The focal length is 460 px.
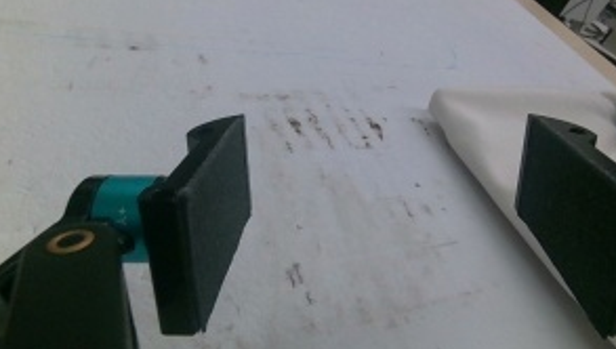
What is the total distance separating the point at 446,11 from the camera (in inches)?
15.83

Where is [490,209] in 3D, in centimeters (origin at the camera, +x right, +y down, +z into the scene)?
(9.1, 1.7, 22.3)

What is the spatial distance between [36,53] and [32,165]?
0.066 meters

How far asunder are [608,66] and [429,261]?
0.450 metres

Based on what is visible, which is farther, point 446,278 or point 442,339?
point 446,278

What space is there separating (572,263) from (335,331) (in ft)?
0.287

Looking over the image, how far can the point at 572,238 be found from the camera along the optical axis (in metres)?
0.086

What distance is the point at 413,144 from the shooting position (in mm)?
241

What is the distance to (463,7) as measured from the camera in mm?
425

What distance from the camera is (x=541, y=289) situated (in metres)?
0.195

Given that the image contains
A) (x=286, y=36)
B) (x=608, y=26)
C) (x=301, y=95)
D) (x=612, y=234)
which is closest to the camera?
(x=612, y=234)

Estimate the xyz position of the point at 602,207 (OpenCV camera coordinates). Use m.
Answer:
(0.052, 0.006, 0.076)

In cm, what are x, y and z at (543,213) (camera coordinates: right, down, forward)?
(5.1, 0.8, 9.6)

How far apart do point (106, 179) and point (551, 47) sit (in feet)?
1.504

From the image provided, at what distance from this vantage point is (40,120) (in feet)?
0.582

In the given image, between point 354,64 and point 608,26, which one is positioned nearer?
point 354,64

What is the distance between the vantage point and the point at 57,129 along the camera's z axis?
0.177 meters

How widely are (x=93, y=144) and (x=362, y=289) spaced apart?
0.114 metres

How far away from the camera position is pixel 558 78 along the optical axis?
37.5 cm

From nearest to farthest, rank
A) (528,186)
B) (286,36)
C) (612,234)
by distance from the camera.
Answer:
(612,234) → (528,186) → (286,36)

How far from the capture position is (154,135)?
0.622 feet

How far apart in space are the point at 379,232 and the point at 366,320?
41 mm

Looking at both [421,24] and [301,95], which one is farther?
[421,24]
